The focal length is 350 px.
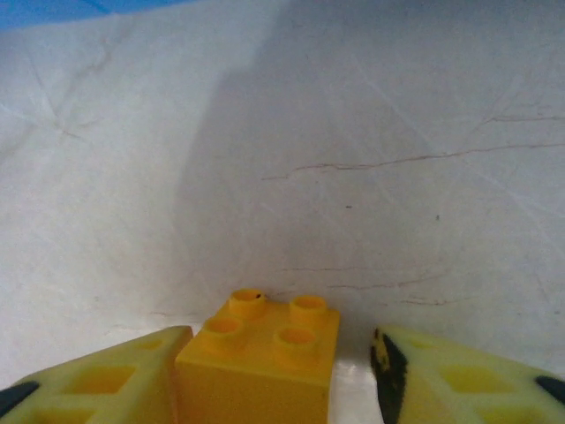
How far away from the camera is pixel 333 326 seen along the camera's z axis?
0.086 m

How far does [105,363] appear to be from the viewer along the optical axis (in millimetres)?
71

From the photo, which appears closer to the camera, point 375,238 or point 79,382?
point 79,382

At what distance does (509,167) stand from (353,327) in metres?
0.054

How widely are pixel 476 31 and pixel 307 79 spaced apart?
38 mm

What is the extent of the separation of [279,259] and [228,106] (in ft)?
0.140

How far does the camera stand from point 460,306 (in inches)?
3.37

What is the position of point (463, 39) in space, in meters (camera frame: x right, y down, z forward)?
(0.041, -0.038, 0.076)

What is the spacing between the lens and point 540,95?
0.074 m

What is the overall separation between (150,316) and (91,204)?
3.9cm

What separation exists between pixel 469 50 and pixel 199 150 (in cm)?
6.9

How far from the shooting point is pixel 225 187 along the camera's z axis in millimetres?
95

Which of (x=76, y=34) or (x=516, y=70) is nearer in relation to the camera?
(x=516, y=70)

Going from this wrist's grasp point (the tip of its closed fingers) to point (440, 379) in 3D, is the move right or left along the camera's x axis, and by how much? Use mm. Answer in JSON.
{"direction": "right", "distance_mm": 29}

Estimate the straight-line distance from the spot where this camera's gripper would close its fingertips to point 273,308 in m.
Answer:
0.010

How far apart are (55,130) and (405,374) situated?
116 millimetres

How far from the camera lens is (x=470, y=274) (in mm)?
84

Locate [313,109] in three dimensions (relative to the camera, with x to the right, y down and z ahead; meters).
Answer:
(0.009, -0.026, 0.086)

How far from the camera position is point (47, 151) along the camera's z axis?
0.107m

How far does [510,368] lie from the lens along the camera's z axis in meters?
0.066

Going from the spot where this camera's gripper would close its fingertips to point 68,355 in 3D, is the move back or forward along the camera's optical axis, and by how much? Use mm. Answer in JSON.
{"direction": "forward", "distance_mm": 26}

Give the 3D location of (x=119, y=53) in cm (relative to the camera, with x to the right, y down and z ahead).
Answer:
(-4.4, -4.4, 9.5)

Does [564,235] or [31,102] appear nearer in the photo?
[564,235]

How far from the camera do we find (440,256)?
0.278 ft

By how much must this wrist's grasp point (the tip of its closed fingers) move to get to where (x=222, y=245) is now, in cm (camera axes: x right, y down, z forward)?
(-1.7, -2.6, 0.5)
